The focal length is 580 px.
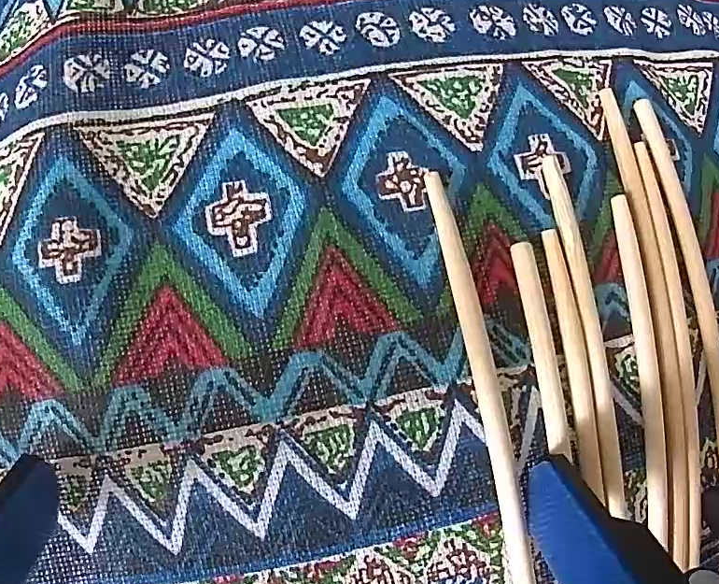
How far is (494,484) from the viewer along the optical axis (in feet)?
0.37

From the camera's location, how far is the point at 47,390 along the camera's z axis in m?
0.10

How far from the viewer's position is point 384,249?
0.384ft

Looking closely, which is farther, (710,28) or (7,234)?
(710,28)

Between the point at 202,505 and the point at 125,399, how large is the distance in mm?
26

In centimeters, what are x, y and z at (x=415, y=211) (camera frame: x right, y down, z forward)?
(1.2, -1.7, 11.9)

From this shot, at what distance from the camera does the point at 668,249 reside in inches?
4.74

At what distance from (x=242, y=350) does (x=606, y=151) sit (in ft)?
0.32

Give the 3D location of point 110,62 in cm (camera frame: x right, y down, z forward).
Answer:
(-5.5, -5.3, 11.5)

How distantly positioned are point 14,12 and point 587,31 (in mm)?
150

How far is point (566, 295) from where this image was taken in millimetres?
118

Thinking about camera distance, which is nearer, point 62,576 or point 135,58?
point 62,576

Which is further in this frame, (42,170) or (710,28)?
(710,28)

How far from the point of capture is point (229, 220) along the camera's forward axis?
0.11 metres

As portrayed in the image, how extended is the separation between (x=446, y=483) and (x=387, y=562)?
0.78 inches

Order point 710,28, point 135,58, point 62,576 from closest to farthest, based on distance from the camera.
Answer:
point 62,576
point 135,58
point 710,28

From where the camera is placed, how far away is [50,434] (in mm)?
101

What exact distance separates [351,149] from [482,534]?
8.5cm

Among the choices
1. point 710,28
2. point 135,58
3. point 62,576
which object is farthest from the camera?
point 710,28

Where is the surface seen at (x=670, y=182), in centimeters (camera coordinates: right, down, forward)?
(7.7, -2.6, 12.4)

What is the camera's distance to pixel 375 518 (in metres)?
0.11

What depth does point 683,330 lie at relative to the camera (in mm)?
117

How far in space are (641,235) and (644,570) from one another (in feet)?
0.25
